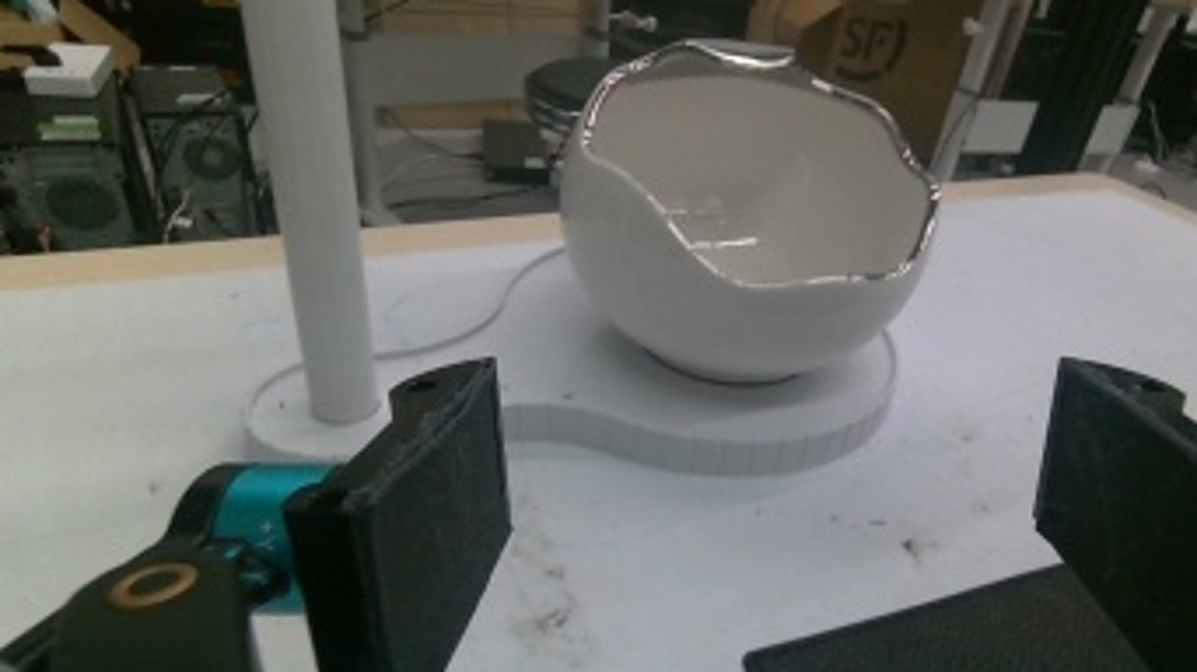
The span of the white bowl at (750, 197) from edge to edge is 12.3 centimeters.
